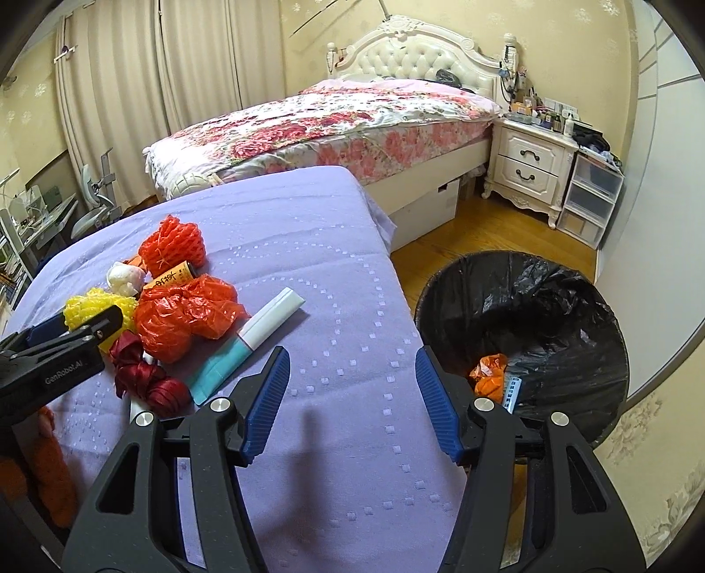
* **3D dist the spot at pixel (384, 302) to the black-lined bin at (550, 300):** 10.2 inches
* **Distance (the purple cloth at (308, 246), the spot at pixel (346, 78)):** 96.7 inches
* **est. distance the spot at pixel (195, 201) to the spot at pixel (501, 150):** 64.0 inches
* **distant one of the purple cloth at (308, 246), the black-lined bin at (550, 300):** the black-lined bin
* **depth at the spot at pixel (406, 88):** 55.5 inches
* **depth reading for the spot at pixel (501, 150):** 51.6 inches
